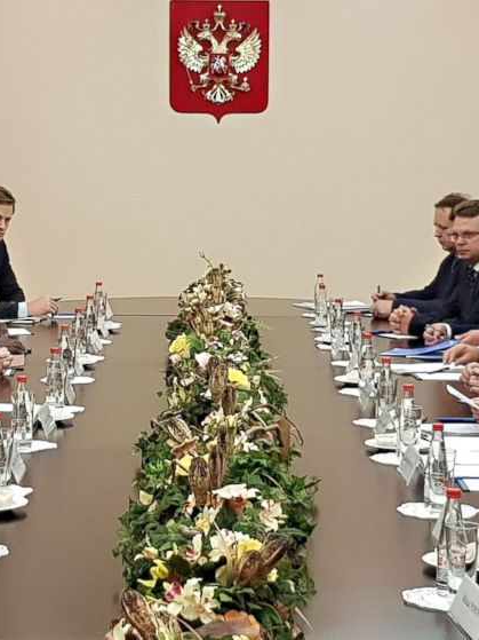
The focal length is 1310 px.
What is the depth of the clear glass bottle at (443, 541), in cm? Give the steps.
Edge pixels: (455, 487), (440, 595)
Physical span: about 20.4 cm
Span in the image = sqrt((455 - 440)^2 + (595 - 487)^2) = 109 px
Distance = focal length * physical span / span in the image = 1310 * 20.4 / 109 = 245.2 cm
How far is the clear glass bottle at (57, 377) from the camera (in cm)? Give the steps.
Edge pixels: (55, 347), (57, 408)
Physical span: about 20.5 cm
Span in the image = sqrt((57 - 55)^2 + (408 - 347)^2) = 61 px
Distance = focal length * physical span / span in the image = 1310 * 20.5 / 61 = 440.2 cm
